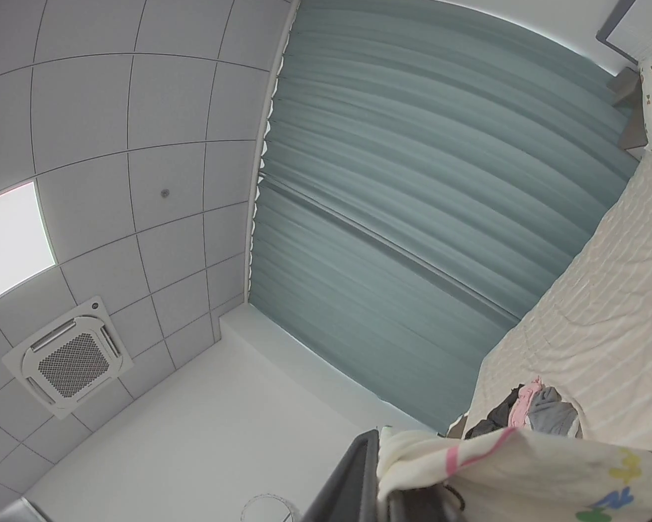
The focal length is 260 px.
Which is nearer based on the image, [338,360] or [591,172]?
[591,172]

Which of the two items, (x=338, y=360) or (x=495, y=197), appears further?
(x=338, y=360)

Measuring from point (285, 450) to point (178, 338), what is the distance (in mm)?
1643

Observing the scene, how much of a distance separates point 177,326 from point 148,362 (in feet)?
1.581

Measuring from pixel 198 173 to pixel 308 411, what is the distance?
2595mm

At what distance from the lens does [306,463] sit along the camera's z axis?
2151 millimetres

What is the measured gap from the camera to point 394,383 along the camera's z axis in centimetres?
239.5

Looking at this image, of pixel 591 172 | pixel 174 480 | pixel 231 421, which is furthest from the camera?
pixel 231 421

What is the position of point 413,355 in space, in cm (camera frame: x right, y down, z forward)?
(78.3, 84.7, 213.6)

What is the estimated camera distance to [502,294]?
150.8 centimetres

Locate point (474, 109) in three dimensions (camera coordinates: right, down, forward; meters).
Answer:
(0.842, -0.954, 1.296)

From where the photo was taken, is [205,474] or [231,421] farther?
[231,421]

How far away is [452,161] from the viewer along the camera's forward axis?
1.479 meters

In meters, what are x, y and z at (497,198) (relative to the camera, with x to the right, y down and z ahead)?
(1.042, -0.422, 1.374)

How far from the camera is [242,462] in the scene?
205.5cm

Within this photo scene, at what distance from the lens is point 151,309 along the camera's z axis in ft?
7.126

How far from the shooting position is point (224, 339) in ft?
10.500

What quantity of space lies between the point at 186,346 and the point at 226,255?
1167mm

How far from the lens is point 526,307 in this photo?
4.659 feet

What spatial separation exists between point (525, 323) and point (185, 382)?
130.80 inches

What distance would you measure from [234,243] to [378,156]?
173.5 cm

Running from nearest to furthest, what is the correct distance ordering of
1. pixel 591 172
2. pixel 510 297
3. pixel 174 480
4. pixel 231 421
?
1. pixel 591 172
2. pixel 510 297
3. pixel 174 480
4. pixel 231 421

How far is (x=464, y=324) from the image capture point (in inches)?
68.89
